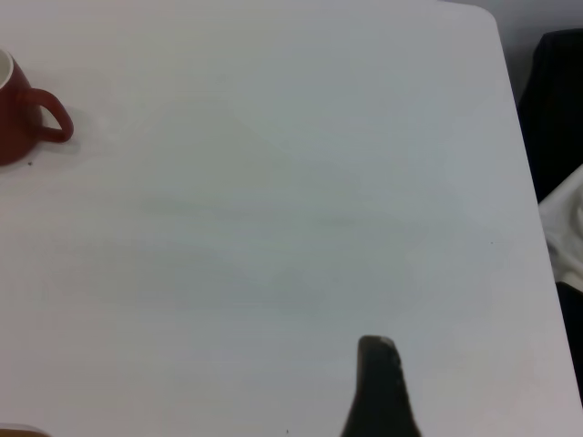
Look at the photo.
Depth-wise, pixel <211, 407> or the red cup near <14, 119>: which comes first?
pixel <211, 407>
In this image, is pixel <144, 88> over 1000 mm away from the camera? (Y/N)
N
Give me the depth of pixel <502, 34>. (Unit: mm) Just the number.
764
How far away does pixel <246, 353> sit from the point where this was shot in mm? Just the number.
452
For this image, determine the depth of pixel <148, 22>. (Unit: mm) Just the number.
633
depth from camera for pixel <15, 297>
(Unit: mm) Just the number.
458
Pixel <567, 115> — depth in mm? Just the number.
808
